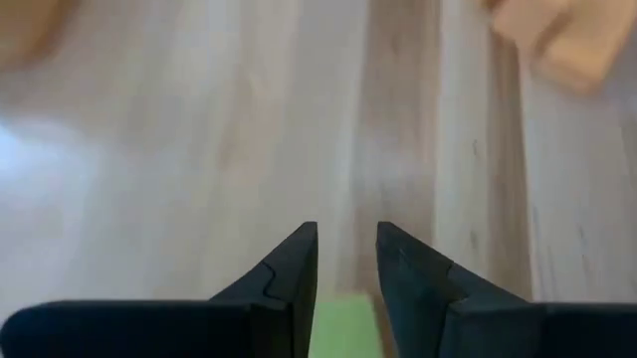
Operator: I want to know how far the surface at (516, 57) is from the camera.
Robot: 17.6 centimeters.
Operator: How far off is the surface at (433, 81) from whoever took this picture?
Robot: 17.5 centimeters.
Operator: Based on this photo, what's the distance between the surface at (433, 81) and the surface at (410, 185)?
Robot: 6.2 centimeters.
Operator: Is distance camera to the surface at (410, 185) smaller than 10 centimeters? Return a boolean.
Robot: False
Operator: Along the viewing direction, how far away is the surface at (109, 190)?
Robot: 16.5 centimeters.
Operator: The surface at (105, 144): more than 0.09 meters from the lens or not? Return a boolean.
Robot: True
